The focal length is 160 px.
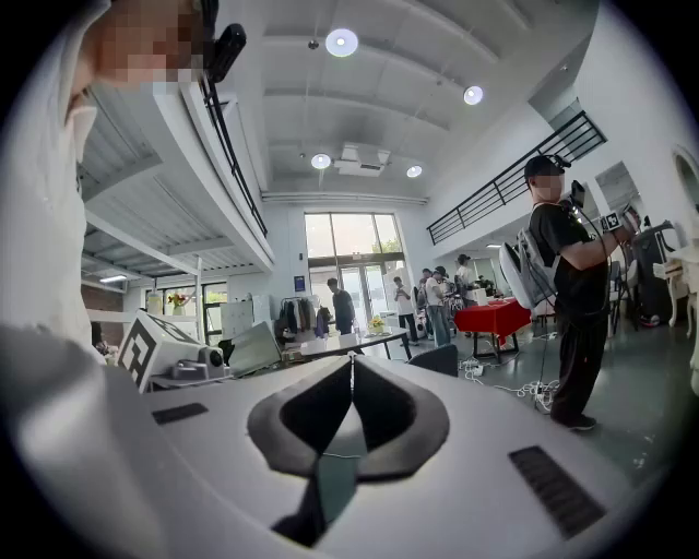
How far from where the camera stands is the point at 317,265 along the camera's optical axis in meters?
5.088

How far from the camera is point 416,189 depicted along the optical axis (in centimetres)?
652.7

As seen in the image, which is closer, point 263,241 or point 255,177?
point 263,241

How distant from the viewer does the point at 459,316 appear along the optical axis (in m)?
2.117

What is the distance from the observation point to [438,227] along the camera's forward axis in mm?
5874

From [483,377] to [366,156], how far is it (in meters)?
5.389

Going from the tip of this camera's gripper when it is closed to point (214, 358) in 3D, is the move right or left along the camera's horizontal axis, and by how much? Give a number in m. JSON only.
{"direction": "left", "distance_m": 0.136}

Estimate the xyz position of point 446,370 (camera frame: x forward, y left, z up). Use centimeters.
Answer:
(78.0, -53.3, -55.1)

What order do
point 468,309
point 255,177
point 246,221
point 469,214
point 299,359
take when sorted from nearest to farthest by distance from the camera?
point 468,309 → point 246,221 → point 299,359 → point 255,177 → point 469,214

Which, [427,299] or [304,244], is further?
[304,244]

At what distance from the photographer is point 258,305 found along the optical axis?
3.786m

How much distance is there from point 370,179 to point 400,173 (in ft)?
4.173

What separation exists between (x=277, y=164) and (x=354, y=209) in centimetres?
309.1

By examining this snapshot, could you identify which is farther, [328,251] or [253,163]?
[328,251]

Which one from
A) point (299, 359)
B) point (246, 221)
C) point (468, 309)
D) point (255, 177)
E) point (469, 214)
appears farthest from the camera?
point (469, 214)

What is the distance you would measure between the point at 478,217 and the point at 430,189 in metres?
2.553

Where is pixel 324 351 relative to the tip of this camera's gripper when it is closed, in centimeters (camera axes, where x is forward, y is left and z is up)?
(133.4, 24.9, -67.0)

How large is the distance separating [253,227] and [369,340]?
2668mm

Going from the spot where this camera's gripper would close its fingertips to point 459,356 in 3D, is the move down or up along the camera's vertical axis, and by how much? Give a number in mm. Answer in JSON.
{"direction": "down", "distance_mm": 1252}

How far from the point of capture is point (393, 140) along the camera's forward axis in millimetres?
4413

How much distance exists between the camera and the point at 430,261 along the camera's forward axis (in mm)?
6025

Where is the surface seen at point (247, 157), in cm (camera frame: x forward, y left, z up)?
(307.4, 254.0, 281.6)

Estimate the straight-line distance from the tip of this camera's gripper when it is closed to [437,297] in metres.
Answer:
2.741

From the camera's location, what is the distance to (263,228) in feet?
14.405

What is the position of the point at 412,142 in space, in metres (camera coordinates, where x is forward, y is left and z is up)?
(4.528, -2.044, 4.491)

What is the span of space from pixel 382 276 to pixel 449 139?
5.541 m

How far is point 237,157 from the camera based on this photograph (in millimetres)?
2532
